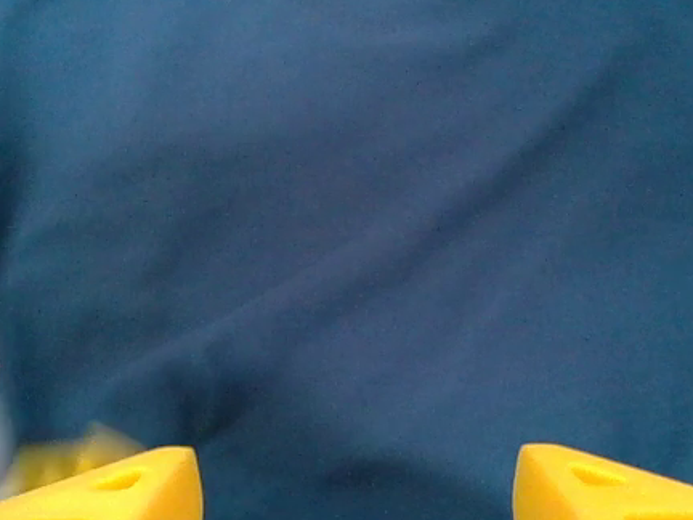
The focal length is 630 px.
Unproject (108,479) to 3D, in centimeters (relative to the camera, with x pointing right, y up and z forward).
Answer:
(-3.0, -2.8, 8.0)

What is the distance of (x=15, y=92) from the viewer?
38.5 centimetres

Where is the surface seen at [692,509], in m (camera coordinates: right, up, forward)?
(0.039, -0.028, 0.071)

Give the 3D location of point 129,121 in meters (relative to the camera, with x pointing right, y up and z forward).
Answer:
(-0.119, 0.076, 0.342)

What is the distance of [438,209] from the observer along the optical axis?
0.853 feet

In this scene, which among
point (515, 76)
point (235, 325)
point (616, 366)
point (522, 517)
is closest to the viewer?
point (522, 517)

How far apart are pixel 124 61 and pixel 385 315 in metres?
0.22

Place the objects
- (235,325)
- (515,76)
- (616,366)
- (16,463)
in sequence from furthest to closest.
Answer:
1. (16,463)
2. (235,325)
3. (515,76)
4. (616,366)

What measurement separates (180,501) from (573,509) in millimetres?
50

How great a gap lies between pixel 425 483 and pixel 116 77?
0.27m

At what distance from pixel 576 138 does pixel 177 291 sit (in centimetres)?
19.3

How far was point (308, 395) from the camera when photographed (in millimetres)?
270

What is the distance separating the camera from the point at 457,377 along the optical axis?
0.24 m

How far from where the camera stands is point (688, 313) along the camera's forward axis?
212 millimetres

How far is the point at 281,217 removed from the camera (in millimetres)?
290

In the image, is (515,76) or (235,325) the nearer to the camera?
(515,76)

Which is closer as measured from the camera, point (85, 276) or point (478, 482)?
point (478, 482)

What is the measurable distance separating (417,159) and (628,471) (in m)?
0.20

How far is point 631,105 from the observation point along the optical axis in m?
0.23

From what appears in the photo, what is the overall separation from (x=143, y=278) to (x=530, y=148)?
0.639ft

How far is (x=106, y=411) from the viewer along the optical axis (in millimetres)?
310

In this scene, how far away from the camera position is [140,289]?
12.44 inches
